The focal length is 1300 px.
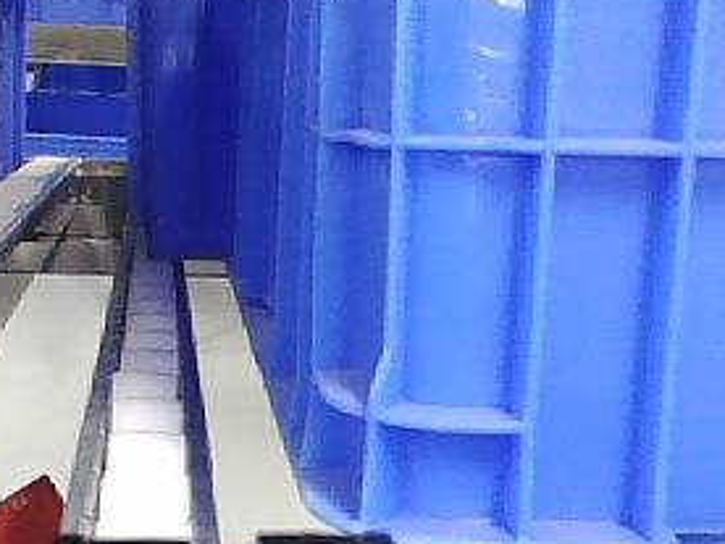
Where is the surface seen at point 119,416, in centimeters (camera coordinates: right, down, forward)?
(-7.4, 4.4, 38.7)

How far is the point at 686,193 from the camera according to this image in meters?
0.26

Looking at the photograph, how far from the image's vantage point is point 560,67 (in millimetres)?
251

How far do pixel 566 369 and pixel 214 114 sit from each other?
46.7 cm

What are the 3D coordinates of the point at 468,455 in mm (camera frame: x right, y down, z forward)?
(22, 38, 270)

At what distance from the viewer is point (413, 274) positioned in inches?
10.31

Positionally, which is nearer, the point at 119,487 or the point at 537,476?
the point at 537,476

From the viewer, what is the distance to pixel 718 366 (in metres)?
0.27

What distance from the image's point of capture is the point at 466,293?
26.3cm

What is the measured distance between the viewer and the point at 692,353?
0.27m

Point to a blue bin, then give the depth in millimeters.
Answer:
(642, 106), 257 millimeters

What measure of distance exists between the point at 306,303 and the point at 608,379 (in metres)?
0.07

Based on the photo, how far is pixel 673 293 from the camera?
0.853 ft

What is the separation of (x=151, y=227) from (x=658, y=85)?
0.51 metres

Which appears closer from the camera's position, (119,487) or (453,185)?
(453,185)

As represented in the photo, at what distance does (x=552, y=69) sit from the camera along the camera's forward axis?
0.821 ft

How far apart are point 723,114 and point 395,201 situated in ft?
0.21
